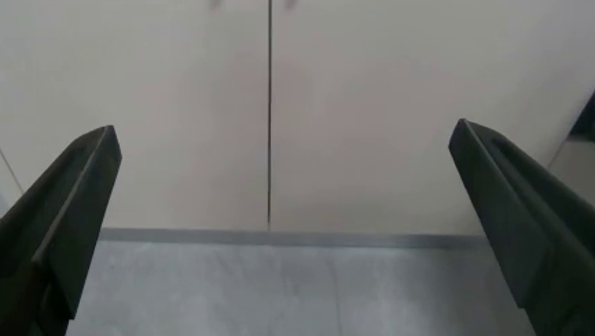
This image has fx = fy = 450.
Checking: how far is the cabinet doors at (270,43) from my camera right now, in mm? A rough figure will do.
about 496 mm
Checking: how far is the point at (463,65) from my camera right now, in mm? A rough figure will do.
about 521 mm
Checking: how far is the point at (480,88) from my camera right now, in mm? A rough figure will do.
about 545 mm
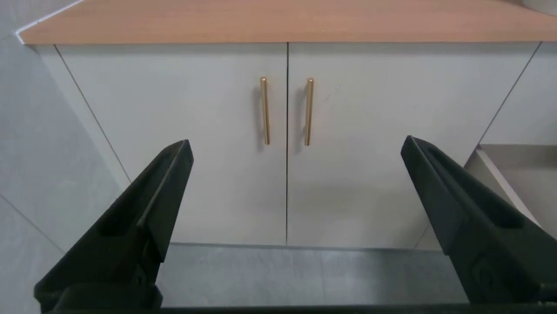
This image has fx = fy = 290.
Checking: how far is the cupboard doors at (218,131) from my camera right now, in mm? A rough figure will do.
about 570 mm
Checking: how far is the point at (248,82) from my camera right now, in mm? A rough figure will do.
about 489 mm
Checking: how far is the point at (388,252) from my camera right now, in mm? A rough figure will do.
about 950 mm
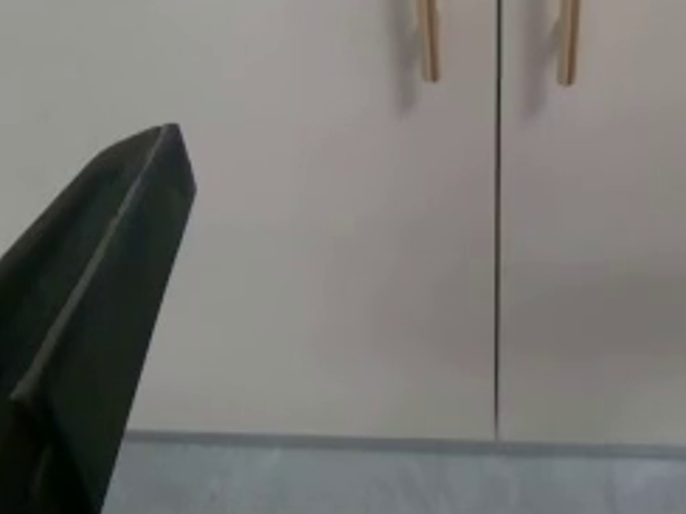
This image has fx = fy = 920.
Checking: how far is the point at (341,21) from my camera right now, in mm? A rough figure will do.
about 526 mm
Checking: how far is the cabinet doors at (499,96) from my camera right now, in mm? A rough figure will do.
about 553 mm
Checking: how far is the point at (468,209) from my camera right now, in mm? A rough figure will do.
about 627 mm
